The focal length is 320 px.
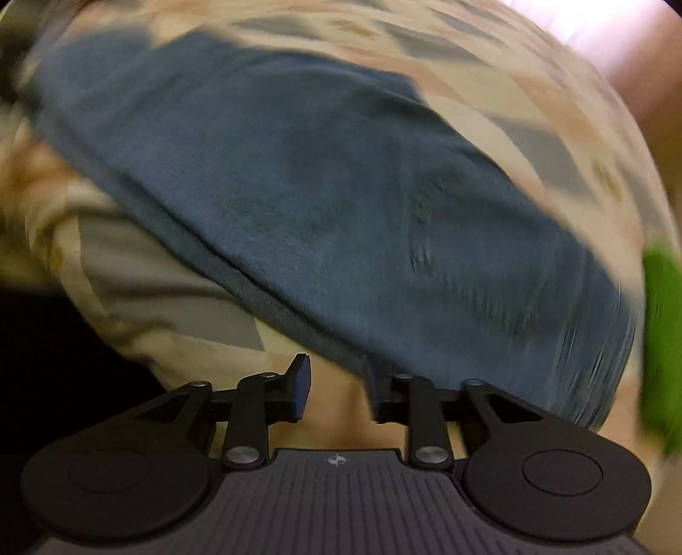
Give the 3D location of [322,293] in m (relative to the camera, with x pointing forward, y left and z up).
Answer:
(0.198, 0.012, 0.000)

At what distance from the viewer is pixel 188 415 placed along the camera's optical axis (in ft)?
0.239

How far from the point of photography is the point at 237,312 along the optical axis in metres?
0.198

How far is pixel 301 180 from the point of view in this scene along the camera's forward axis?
0.229 m

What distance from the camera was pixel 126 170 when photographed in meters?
0.211

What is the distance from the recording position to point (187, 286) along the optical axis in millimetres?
196

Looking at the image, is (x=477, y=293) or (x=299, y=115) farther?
(x=299, y=115)

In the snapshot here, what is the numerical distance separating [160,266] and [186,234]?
29 mm

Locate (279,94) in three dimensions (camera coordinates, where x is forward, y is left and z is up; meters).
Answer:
(0.254, 0.058, 0.185)

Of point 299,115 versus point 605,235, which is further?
point 605,235

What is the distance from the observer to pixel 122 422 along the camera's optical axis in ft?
0.204

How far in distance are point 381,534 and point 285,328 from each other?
161mm

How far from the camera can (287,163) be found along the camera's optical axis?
0.232 m

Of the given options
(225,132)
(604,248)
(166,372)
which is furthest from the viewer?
(604,248)

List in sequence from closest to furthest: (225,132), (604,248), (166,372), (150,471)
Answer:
(150,471) < (166,372) < (225,132) < (604,248)

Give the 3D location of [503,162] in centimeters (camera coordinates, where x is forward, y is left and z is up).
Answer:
(29.6, -17.6, 14.1)

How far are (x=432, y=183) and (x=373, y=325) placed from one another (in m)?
0.128

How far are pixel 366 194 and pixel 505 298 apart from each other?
4.99 inches

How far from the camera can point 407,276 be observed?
20.5 centimetres

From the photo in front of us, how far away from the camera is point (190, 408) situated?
0.077m

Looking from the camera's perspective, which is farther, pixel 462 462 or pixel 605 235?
pixel 605 235

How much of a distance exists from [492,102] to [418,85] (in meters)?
0.113

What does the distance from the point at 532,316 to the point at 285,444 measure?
0.187 m
